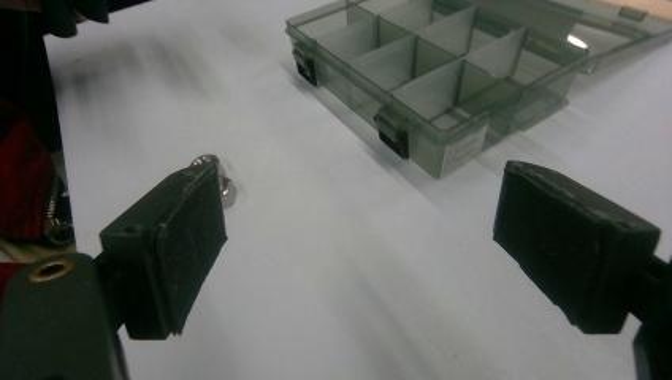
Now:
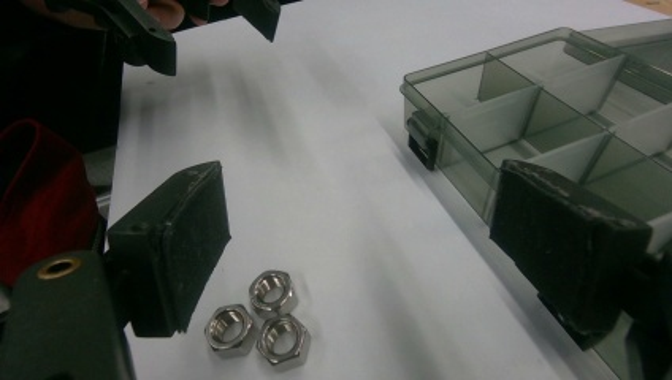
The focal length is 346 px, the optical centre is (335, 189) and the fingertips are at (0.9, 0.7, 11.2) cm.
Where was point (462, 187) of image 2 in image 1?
[337, 92]
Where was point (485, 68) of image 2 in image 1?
[348, 12]
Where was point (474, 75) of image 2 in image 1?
[341, 17]
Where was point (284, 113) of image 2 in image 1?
[203, 66]
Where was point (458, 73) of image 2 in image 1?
[329, 17]
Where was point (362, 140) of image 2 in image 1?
[265, 76]
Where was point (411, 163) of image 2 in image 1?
[301, 84]
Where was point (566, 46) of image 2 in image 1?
out of view
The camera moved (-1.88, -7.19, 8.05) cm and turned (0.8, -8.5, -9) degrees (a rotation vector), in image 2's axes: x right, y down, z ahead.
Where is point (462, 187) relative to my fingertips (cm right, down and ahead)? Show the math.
Match in image 1: (337, 92)
Lens distortion: small
Without the rotation = (337, 92) rotated by (-0.8, 8.5, 9) degrees = (403, 101)
Shift in y = 101 - 187 = -86 px
Pixels from centre = 101 - 189 = -88 px
Depth = (focal length · move down - pixels from centre · move ahead) / shift = (346 · (-7.19) - (-88) · 8.05) / (-86) = (-2487.74 - (-708.4)) / (-86) = -1779.34 / (-86) = 20.7 cm
Right of the camera = (x - centre x) · depth / focal length = (462 - 335) · 20.7 / 346 = 7.6 cm
Down from the camera = (y - centre y) · depth / focal length = (187 - 189) · 20.7 / 346 = -0.1 cm
From the fingertips = (right, down, depth) - fingertips = (7.6, -0.1, 20.7) - (0.9, 0.7, 11.2) = (6.7, -0.8, 9.5) cm
If I closed now, would that point be between the fingertips? no
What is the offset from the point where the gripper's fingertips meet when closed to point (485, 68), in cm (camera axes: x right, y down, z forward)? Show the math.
Match in image 1: (348, 12)
Lens distortion: small
Without the rotation = (348, 12) rotated by (-0.8, 8.5, 9) degrees = (427, 22)
Shift in x = 427 - 485 = -58 px
Pixels from centre = 427 - 335 = 92 px
Depth = (focal length · move right - pixels from centre · move ahead) / shift = (346 · (-1.88) - 92 · 8.05) / (-58) = (-650.48 - 740.6) / (-58) = -1391.08 / (-58) = 24.0 cm
Right of the camera = (x - centre x) · depth / focal length = (485 - 335) · 24.0 / 346 = 10.4 cm
Down from the camera = (y - centre y) · depth / focal length = (68 - 189) · 24.0 / 346 = -8.4 cm
From the fingertips = (right, down, depth) - fingertips = (10.4, -8.4, 24.0) - (0.9, 0.7, 11.2) = (9.5, -9.1, 12.8) cm
If I closed now, would that point be between the fingertips? no
